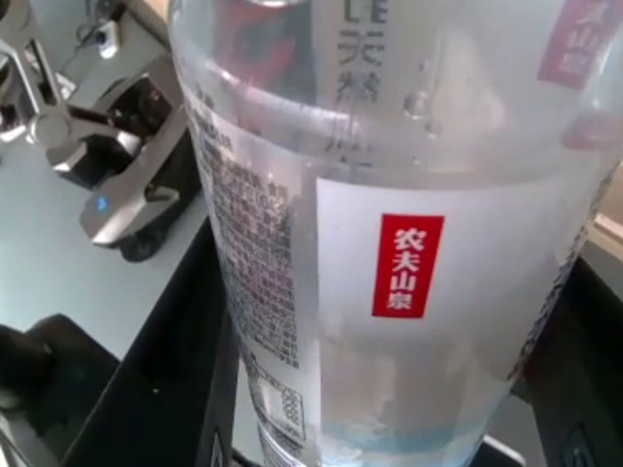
Which of the two, the point at (10, 196) or the point at (550, 363), is further from the camera?
the point at (10, 196)
is the point at (127, 180) closer than 1 m to the camera
True or false?
false
The point at (29, 446) is how far from the camera (m)?
~0.597 m
